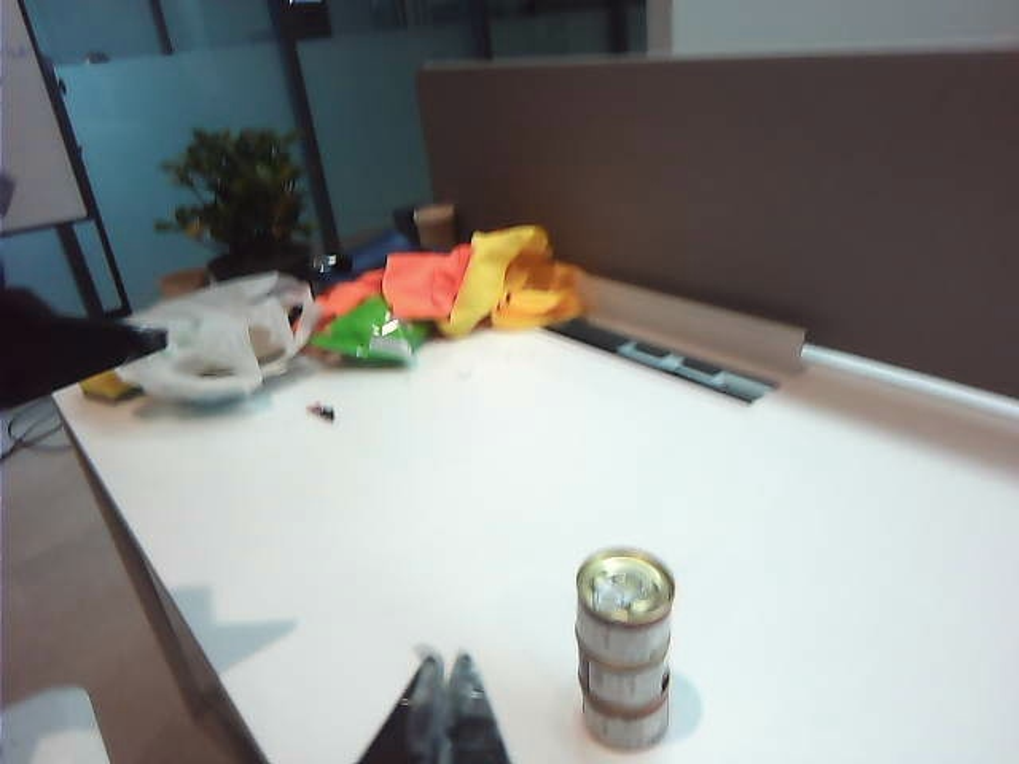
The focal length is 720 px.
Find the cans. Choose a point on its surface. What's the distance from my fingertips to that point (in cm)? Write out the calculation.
Where the fingertips would meet: at (450, 661), depth ≈ 9.6 cm
Cans: at (624, 648), depth ≈ 38.8 cm
Forward = object depth − fingertip depth = 38.8 − 9.6 = 29.2 cm
Right of the fingertips ≈ 6.6 cm
Down from the fingertips ≈ 10.7 cm
Straight-line distance = √(forward² + right² + down²) = √(29.2² + 6.6² + 10.7²) = 31.8 cm
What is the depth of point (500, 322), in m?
1.024
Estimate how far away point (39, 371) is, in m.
0.372
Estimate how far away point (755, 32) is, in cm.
132.4
